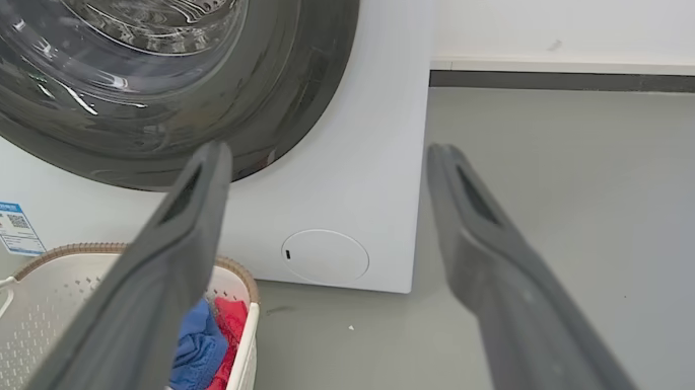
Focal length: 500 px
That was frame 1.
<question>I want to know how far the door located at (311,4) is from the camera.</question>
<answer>approximately 14.9 inches</answer>
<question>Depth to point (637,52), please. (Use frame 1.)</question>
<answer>approximately 40.4 inches</answer>
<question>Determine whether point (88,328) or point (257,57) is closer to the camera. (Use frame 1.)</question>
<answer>point (88,328)</answer>
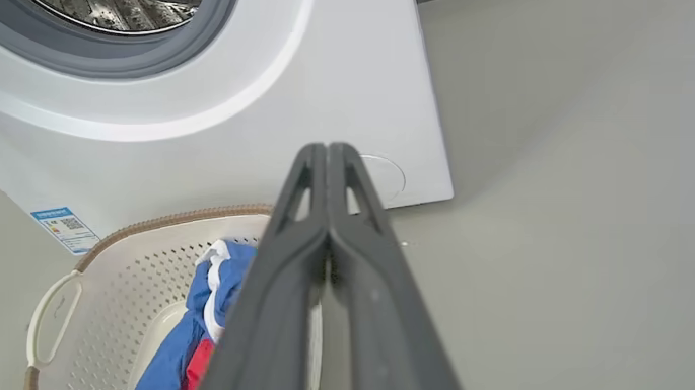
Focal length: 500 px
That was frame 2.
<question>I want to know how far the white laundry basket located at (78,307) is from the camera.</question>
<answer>approximately 23.5 inches</answer>
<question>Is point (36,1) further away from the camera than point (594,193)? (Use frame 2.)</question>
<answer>no</answer>
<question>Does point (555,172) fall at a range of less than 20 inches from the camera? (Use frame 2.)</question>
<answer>no</answer>
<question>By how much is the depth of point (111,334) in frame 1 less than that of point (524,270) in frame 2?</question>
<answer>21.9 inches</answer>
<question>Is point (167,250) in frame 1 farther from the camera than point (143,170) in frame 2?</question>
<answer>no</answer>
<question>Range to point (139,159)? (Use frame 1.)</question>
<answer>approximately 20.4 inches</answer>
